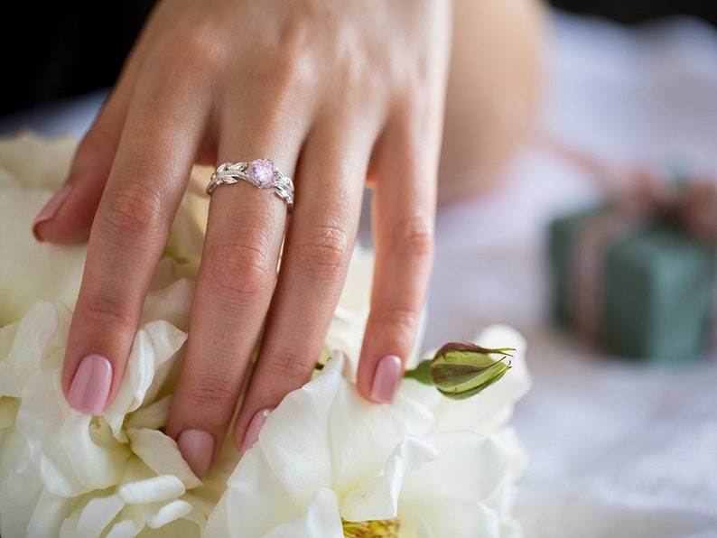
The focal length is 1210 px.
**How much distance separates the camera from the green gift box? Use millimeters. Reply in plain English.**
485 mm.

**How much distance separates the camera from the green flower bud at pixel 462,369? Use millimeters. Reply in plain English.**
That's 257 mm.

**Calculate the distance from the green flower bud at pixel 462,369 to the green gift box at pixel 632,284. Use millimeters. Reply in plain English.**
The distance is about 245 mm.

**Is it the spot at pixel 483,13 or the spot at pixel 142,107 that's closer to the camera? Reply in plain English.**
The spot at pixel 142,107, it seems.

